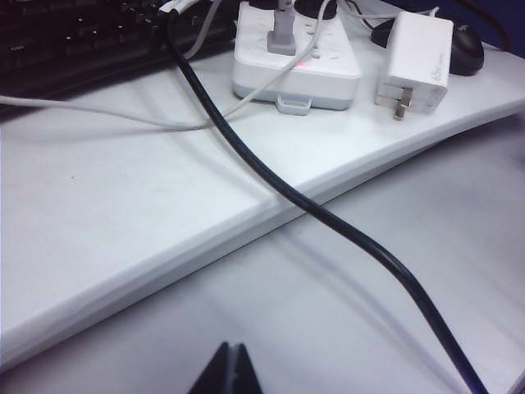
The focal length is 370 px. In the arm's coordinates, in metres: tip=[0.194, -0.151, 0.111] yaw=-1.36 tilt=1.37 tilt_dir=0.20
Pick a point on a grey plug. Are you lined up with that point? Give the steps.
Grey plug: at (280, 34)
Spot straight below the gripper: below the picture
Gap right in the picture ≈ 0.013 m
Gap up in the picture ≈ 0.223 m
Picture right, in the arm's axes = (cos(yaw), sin(yaw)) = (cos(-1.36), sin(-1.36)) = (0.209, -0.978)
Picture up, in the arm's axes = (-sin(yaw), cos(yaw)) = (0.978, 0.209)
Move = gap right × picture right + gap up × picture up = 0.013 × (0.209, -0.978) + 0.223 × (0.978, 0.209) = (0.221, 0.034) m
Target = tip + move = (0.194, -0.151) + (0.221, 0.034) = (0.415, -0.117) m
Distance to move = √(0.221² + 0.034²) = 0.224 m
Lined up (within 0.02 m)? 0.224 ≥ 0.02, so no
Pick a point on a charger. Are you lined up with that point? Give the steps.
Charger: at (418, 53)
Spot straight below the gripper: below the picture
Gap right in the picture ≈ 0.114 m
Gap up in the picture ≈ 0.228 m
Picture right, in the arm's axes = (cos(yaw), sin(yaw)) = (cos(-1.36), sin(-1.36)) = (0.209, -0.978)
Picture up, in the arm's axes = (-sin(yaw), cos(yaw)) = (0.978, 0.209)
Move = gap right × picture right + gap up × picture up = 0.114 × (0.209, -0.978) + 0.228 × (0.978, 0.209) = (0.247, -0.064) m
Target = tip + move = (0.194, -0.151) + (0.247, -0.064) = (0.441, -0.215) m
Distance to move = √(0.247² + (-0.064)²) = 0.255 m
Lined up (within 0.02 m)? 0.255 ≥ 0.02, so no
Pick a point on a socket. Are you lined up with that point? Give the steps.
Socket: at (299, 74)
Spot straight below the gripper: below the picture
Gap right in the picture ≈ 0.028 m
Gap up in the picture ≈ 0.202 m
Picture right, in the arm's axes = (cos(yaw), sin(yaw)) = (cos(-1.36), sin(-1.36)) = (0.209, -0.978)
Picture up, in the arm's axes = (-sin(yaw), cos(yaw)) = (0.978, 0.209)
Move = gap right × picture right + gap up × picture up = 0.028 × (0.209, -0.978) + 0.202 × (0.978, 0.209) = (0.203, 0.015) m
Target = tip + move = (0.194, -0.151) + (0.203, 0.015) = (0.397, -0.136) m
Distance to move = √(0.203² + 0.015²) = 0.204 m
Lined up (within 0.02 m)? 0.204 ≥ 0.02, so no
